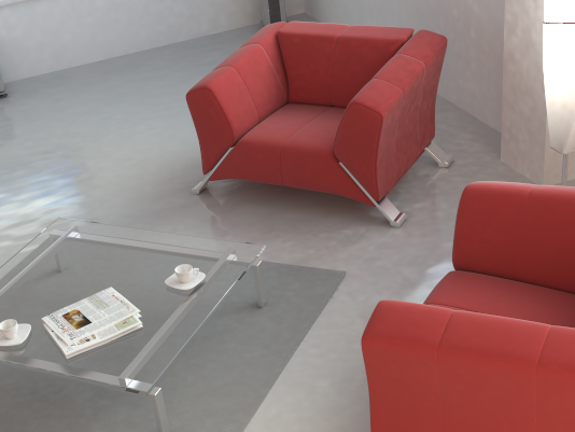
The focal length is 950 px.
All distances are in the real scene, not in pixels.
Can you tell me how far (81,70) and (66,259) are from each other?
11.6 ft

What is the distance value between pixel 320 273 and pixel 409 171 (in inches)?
45.1

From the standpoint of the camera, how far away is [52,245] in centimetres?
455

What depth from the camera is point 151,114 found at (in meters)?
6.65

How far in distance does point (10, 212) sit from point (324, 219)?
6.17ft

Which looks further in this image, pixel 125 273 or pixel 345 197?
pixel 345 197

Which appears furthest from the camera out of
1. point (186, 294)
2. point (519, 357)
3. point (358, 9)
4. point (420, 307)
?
point (358, 9)

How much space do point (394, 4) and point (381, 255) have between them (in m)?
2.56

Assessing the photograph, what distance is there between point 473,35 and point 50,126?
292cm

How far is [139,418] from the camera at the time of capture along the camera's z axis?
3.80 m

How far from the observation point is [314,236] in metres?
4.97

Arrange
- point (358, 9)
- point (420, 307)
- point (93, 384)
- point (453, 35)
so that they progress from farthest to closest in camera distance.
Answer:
point (358, 9) > point (453, 35) > point (93, 384) > point (420, 307)

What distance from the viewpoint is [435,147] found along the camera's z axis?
18.2ft

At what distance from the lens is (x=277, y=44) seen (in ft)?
18.4

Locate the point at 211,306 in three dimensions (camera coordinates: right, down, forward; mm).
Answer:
(-317, 378, 3959)

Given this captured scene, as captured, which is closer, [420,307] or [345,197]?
[420,307]

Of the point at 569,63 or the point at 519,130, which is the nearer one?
the point at 569,63

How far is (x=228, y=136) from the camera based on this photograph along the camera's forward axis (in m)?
5.18

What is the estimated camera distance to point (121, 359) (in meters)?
3.69

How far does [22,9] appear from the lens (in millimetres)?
7370

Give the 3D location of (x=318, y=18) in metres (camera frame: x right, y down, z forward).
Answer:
(0.25, -1.63, 8.05)

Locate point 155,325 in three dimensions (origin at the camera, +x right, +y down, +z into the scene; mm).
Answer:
(-541, 450, 3873)

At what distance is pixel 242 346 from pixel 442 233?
50.8 inches
